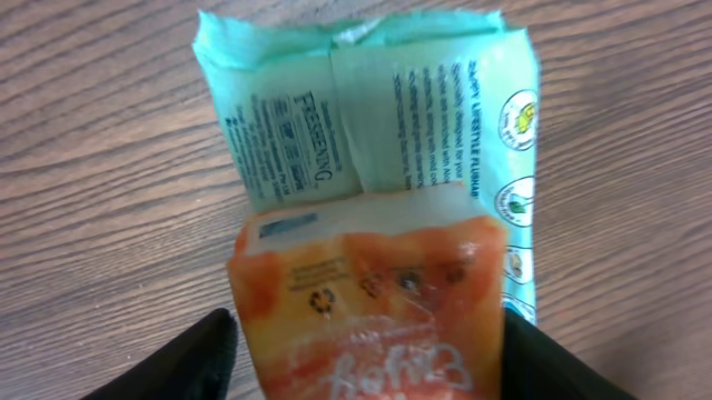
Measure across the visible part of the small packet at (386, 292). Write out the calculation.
Physical size: about 5.2 cm
Edges: (233, 292), (500, 292)
Size in the image = 500 - 233 = 267 px
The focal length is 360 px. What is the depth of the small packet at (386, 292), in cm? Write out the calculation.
Depth = focal length * physical size / size in the image = 360 * 5.2 / 267 = 7.0 cm
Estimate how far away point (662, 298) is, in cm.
24.4
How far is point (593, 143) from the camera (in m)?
0.204
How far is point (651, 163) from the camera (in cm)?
21.1
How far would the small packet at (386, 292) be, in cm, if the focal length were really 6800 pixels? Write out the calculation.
Depth = focal length * physical size / size in the image = 6800 * 5.2 / 267 = 132.4 cm
